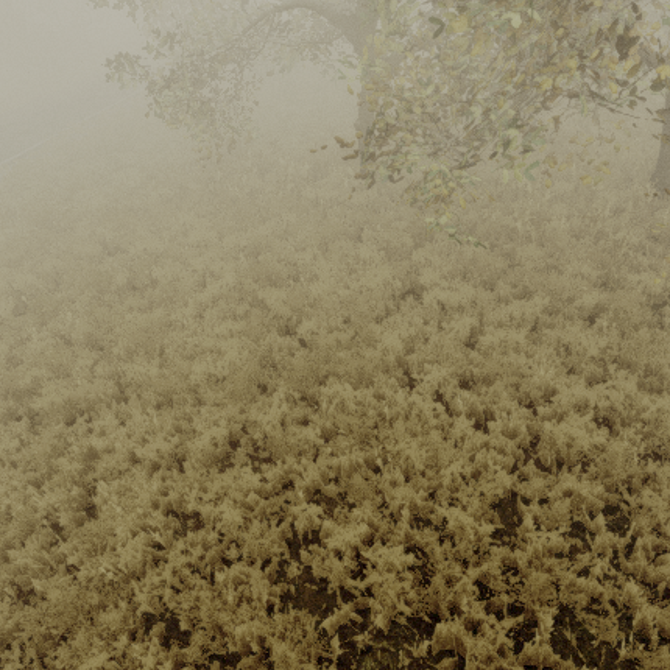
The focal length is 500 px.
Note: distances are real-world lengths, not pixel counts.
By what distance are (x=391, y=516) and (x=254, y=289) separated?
510cm

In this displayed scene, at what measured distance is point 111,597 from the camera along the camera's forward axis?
5161 mm

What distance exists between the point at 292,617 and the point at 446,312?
18.2 ft

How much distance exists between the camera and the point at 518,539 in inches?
209

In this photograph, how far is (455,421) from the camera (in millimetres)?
6240

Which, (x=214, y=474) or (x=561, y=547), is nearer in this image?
(x=561, y=547)

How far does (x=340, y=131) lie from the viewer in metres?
17.1

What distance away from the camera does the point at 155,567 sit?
5.29 meters

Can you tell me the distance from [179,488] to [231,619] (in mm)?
1961

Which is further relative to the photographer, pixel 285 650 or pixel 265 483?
pixel 265 483

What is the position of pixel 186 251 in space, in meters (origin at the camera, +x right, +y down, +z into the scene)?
(-3.21, -1.81, 10.79)

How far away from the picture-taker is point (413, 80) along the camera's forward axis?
7617 millimetres

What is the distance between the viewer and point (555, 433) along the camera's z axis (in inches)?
227

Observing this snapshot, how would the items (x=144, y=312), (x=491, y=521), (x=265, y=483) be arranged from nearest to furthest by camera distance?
(x=491, y=521)
(x=265, y=483)
(x=144, y=312)

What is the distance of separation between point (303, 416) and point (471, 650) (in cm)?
352

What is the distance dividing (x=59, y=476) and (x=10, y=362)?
3743mm

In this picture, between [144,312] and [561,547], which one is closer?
[561,547]

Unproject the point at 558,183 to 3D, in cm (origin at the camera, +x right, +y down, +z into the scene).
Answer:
(499, -339, 1106)

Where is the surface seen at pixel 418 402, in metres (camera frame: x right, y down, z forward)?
(1.08, 0.87, 6.42)

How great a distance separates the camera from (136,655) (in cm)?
449

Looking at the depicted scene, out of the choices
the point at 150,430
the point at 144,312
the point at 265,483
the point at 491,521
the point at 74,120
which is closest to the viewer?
the point at 491,521

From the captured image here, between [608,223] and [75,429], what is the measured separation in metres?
9.76

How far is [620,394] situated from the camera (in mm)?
6217
